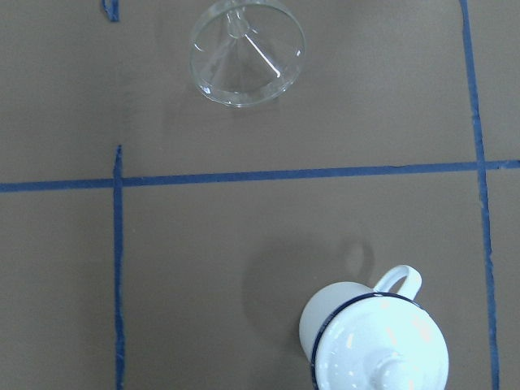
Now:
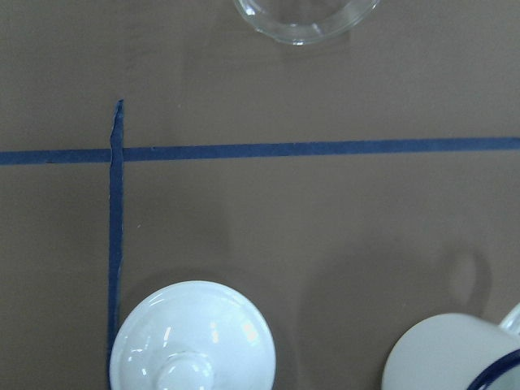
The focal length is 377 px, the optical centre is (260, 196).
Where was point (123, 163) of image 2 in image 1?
[122, 188]
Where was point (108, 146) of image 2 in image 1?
[111, 177]
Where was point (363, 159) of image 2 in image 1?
[286, 183]
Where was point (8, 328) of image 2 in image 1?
[46, 300]
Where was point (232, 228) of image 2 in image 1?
[197, 231]
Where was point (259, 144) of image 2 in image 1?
[215, 173]
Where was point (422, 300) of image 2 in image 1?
[325, 276]
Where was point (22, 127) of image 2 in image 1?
[52, 164]
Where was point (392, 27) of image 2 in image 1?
[306, 91]
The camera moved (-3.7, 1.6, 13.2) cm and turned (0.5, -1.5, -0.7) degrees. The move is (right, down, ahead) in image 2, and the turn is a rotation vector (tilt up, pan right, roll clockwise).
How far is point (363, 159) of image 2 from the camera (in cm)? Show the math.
Same point in image 1: (286, 183)
Lens distortion: small
Without the rotation = (286, 183) rotated by (-0.5, 1.5, 0.7) degrees = (296, 187)
Disparity in x = 296 - 363 = -67 px
Pixels from centre = 296 - 260 = 36 px
Depth = (focal length * move right - pixels from centre * move ahead) / disparity = (377 * (-3.7) - 36 * 13.2) / (-67) = (-1394.9 - 475.2) / (-67) = -1870.1 / (-67) = 27.9 cm
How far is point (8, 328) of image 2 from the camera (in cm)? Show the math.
Same point in image 1: (46, 300)
Lens distortion: small
Without the rotation = (46, 300) rotated by (-0.5, 1.5, 0.7) degrees = (57, 299)
Disparity in x = 57 - 8 = 49 px
Pixels from centre = 57 - 260 = -203 px
Depth = (focal length * move right - pixels from centre * move ahead) / disparity = (377 * (-3.7) - (-203) * 13.2) / 49 = (-1394.9 - (-2679.6)) / 49 = 1284.7 / 49 = 26.2 cm
